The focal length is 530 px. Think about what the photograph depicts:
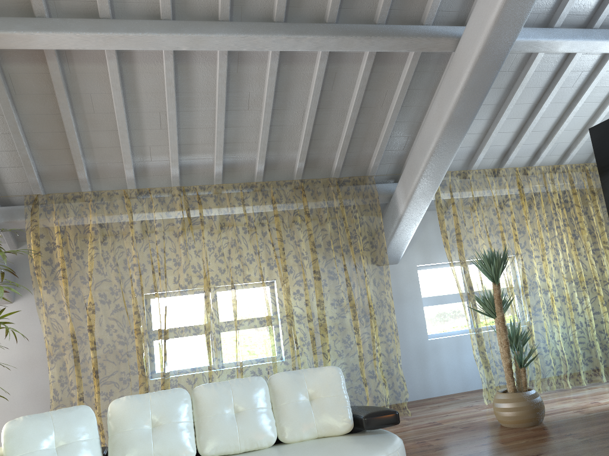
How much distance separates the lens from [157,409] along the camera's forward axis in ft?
10.1

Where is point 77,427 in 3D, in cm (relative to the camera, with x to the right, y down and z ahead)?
(-127, 112, 295)

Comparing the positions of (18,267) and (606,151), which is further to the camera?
(18,267)

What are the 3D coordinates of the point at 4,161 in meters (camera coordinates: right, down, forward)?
(-2.69, -0.59, 4.73)

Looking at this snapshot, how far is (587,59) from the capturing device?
5.26 meters

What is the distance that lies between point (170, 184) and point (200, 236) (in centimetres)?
549

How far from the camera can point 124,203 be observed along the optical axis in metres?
11.1

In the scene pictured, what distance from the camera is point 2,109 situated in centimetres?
423

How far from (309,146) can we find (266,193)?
588 centimetres

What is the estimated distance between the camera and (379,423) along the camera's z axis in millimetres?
3161

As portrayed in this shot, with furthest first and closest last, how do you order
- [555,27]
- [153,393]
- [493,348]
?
[493,348] → [555,27] → [153,393]

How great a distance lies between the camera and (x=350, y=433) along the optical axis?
3385mm

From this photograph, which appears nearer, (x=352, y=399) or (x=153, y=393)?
(x=153, y=393)

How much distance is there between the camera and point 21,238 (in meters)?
5.59

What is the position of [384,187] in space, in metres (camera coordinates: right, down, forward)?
(0.91, -0.46, 6.00)

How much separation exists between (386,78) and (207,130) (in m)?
1.74

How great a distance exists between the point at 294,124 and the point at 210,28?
1.43 meters

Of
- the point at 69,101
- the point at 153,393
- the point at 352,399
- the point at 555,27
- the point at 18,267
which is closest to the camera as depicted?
the point at 153,393

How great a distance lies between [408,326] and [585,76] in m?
3.37

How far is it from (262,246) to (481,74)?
24.8ft

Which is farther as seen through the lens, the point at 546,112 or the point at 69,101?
the point at 546,112

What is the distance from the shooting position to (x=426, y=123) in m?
5.02

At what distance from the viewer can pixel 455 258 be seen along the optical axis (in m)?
11.8
